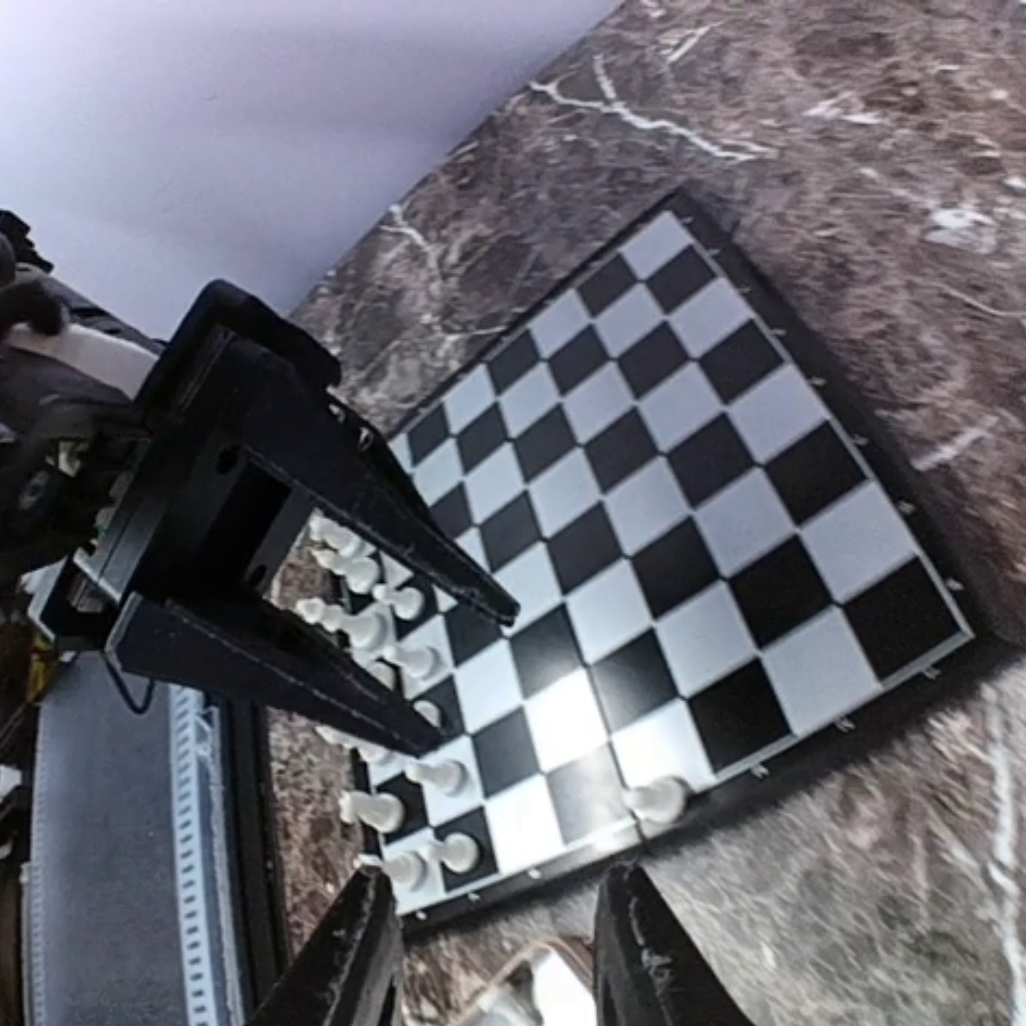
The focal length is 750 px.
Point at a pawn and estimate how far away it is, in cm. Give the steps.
Location: (443, 775)
Edges: (408, 777), (465, 777)
Apparent span = 465 - 408 = 57 px
Real span: about 2.4 cm
Distance from the camera = focal length * real span / apparent span = 750 * 2.4 / 57 = 31.6 cm
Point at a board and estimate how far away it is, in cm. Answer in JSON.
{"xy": [723, 558], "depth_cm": 26.0}
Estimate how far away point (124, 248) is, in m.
0.622
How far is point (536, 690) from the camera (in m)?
0.294
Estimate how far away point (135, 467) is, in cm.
16.0
